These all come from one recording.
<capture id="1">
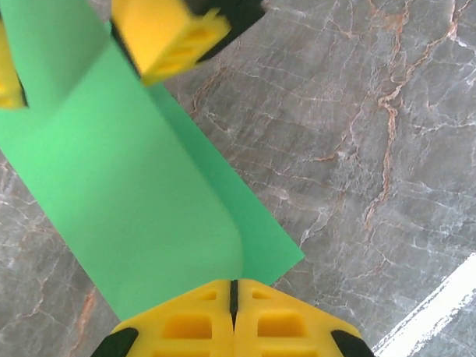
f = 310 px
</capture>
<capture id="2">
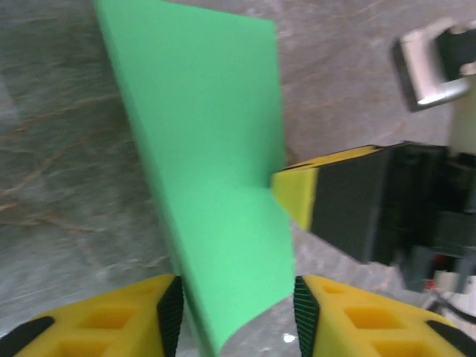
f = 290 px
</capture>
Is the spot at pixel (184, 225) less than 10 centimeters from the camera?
no
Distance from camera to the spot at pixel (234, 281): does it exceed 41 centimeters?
no
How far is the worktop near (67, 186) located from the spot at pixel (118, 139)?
Estimated: 2.9 centimeters.
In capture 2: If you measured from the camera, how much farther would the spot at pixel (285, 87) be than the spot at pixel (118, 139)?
6.6 centimeters more distance.
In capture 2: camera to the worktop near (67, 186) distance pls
12.0 centimeters, roughly.
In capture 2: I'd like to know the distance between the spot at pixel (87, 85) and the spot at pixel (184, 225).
I'd say 7.9 centimeters.
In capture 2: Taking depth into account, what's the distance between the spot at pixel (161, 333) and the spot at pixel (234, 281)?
Somewhere around 10.3 centimeters.
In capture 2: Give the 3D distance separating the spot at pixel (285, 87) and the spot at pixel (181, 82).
Just about 8.2 centimeters.
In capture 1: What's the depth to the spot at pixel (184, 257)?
I'd say 15.2 centimeters.
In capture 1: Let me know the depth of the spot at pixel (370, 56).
That's 16.2 centimeters.
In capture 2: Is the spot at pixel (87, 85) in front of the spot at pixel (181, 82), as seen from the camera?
yes
